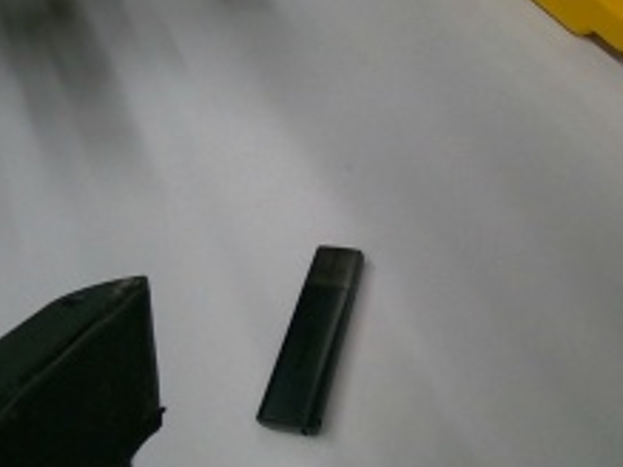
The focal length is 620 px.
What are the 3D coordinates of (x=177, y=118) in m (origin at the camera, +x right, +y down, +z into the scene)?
(-0.056, -0.049, 0.277)

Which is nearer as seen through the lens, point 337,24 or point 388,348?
point 388,348

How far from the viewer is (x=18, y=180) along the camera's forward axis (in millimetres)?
274

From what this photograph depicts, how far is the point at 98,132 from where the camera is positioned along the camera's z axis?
0.926ft

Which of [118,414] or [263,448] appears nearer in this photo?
[118,414]

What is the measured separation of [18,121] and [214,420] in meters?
0.183

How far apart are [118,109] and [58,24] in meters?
0.086

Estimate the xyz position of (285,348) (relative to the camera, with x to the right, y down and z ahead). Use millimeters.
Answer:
(-7, 35, 188)

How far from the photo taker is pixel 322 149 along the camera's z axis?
24.6 centimetres

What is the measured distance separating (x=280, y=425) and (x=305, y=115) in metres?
0.134

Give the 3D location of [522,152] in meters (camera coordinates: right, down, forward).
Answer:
(0.078, -0.030, 0.222)

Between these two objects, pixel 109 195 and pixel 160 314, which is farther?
pixel 109 195

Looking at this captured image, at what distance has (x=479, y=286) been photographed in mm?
194

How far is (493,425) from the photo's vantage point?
16.7 cm

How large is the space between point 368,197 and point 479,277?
5.3 cm

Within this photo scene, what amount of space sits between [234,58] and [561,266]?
178 millimetres

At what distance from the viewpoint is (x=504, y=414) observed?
168mm

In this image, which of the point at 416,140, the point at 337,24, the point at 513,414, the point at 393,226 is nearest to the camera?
the point at 513,414

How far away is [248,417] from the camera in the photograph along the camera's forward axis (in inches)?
7.39

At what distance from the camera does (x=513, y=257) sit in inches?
7.76

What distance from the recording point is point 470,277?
0.197 metres

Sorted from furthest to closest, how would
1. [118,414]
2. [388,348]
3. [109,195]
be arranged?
[109,195] > [388,348] > [118,414]
